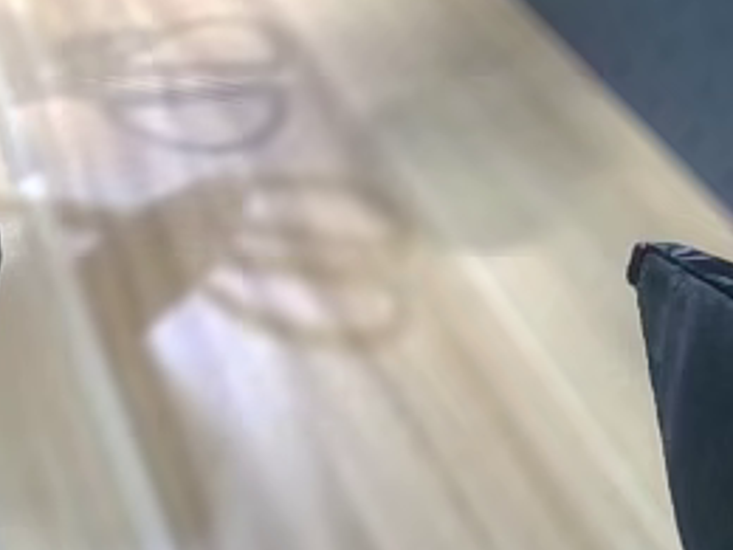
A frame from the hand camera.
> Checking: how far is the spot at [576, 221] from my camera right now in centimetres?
Around 45.0 cm
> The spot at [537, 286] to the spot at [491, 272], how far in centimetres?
Around 1.7 cm
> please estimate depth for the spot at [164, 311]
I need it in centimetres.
Around 41.2 cm
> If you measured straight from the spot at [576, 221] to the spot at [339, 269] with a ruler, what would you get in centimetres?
Around 9.6 cm
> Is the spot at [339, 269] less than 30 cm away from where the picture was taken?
Nope
